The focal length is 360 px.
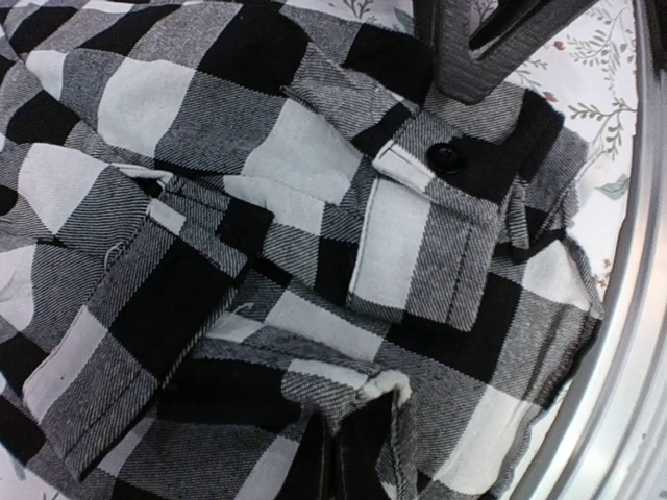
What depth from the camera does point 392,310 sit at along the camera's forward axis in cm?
11.3

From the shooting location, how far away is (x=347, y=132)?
0.367 ft

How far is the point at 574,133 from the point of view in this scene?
11.6 cm

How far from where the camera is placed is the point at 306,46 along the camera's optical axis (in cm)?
11.8

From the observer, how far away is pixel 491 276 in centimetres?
12.3

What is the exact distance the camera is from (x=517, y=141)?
11.5 centimetres

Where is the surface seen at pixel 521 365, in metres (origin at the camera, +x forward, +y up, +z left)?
(0.114, -0.044, -0.071)

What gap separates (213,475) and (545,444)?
0.433 feet

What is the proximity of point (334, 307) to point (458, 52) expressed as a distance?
9.4 centimetres

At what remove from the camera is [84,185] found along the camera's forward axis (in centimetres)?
10.5

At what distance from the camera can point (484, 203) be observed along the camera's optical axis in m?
0.10

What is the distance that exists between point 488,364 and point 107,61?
0.640 feet

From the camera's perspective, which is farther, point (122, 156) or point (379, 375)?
point (122, 156)

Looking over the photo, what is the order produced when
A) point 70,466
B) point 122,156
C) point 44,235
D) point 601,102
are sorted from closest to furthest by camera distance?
1. point 70,466
2. point 44,235
3. point 122,156
4. point 601,102

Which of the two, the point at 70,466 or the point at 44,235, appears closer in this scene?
the point at 70,466

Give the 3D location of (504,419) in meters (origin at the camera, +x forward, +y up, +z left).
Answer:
(0.109, -0.064, -0.064)

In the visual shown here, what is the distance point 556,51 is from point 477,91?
0.11m
